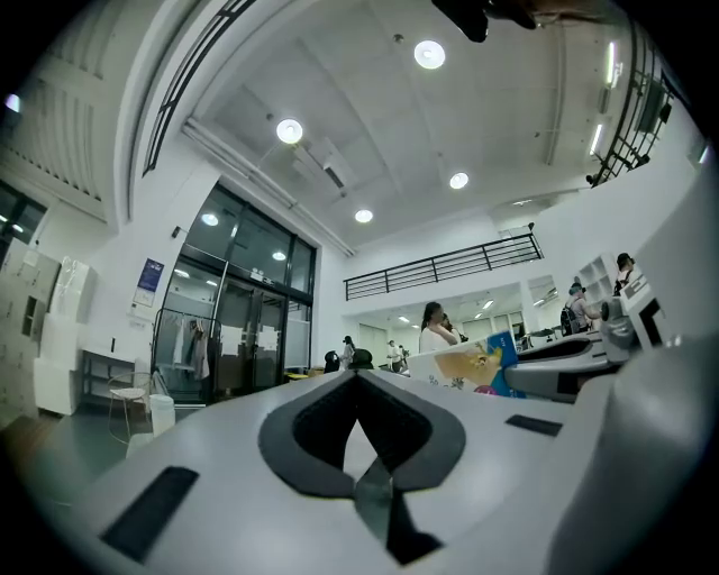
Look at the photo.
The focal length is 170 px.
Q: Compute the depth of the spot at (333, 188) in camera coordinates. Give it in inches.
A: 147.9
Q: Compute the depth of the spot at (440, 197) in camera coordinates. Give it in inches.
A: 177.2
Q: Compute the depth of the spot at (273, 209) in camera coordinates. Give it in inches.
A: 140.0
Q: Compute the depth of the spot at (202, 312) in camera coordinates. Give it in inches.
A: 87.6
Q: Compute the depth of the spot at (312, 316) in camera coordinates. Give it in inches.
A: 172.4
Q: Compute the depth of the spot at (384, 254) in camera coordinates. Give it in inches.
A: 207.8
